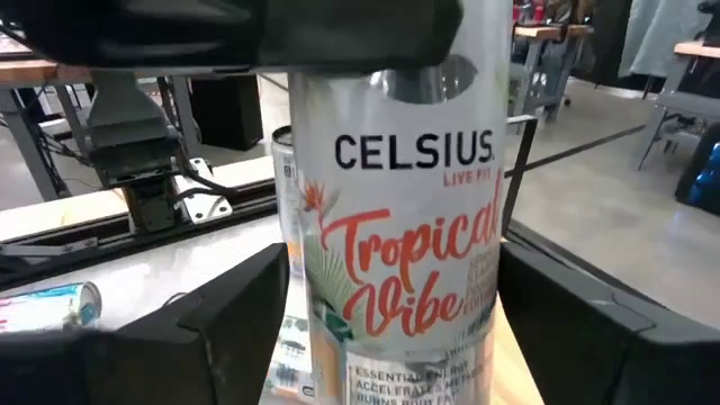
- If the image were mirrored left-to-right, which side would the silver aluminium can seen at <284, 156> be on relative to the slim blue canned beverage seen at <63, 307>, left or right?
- left
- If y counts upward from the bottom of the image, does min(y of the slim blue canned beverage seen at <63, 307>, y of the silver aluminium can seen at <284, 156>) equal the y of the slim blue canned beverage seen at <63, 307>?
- yes
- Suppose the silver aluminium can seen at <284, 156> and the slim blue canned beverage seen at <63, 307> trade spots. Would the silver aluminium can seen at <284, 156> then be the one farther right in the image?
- no
